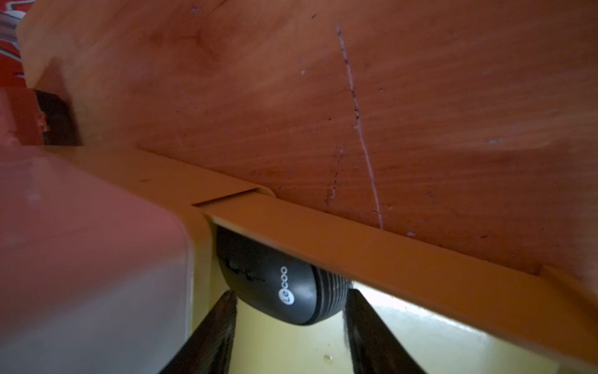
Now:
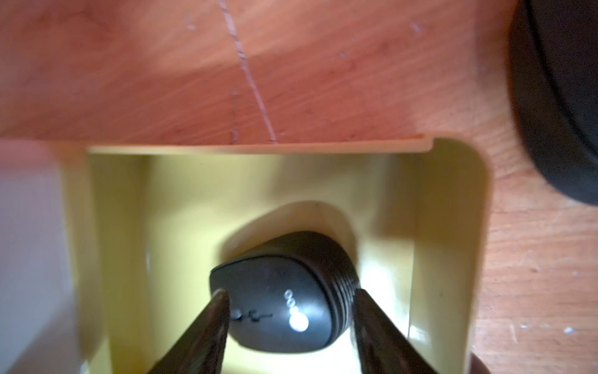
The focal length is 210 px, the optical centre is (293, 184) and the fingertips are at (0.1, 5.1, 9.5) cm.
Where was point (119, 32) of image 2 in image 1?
[226, 63]
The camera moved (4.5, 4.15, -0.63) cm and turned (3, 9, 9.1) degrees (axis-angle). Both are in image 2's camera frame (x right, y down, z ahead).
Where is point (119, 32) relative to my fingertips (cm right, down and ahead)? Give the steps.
In image 1: (226, 63)
Lens distortion: small
Corrected for the turn = (226, 63) rotated by (-3, -9, -9.1) degrees = (171, 84)
Shift in x = 171 - 119 = 52 px
Pixels from centre = 171 - 293 = -122 px
Depth = (focal length · move right - pixels from centre · move ahead) / shift = (210 · 4.5 - (-122) · (-0.63)) / 52 = (945 - 76.86) / 52 = 868.14 / 52 = 16.7 cm
Right of the camera ≈ -13.9 cm
Down from the camera ≈ -11.3 cm
Offset = (right, down, depth) - fingertips = (-13.9, -11.3, 16.7) - (0.1, 5.1, 9.5) = (-14.0, -16.4, 7.2) cm
Between the fingers? no
